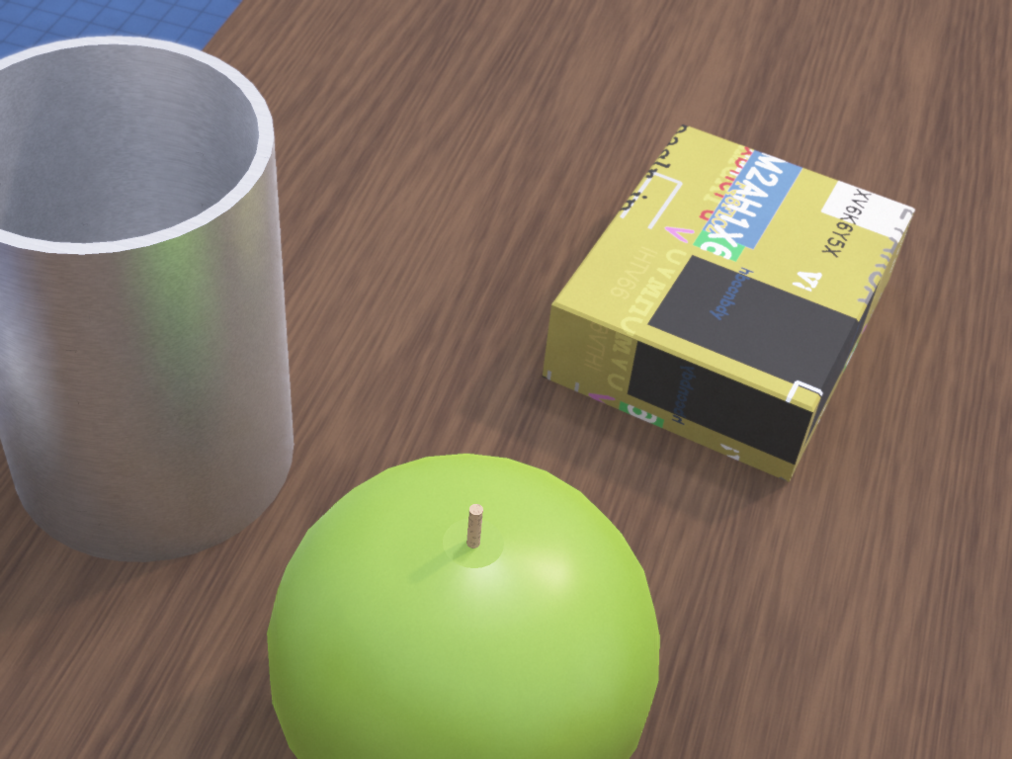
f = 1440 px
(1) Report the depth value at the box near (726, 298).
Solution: Approximately 0.38 m.
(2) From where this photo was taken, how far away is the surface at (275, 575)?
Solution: Approximately 0.34 m.
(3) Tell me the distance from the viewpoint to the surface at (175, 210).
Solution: Approximately 0.35 m.
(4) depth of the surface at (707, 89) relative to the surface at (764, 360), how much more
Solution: Approximately 0.12 m.
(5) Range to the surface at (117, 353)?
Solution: Approximately 0.29 m.
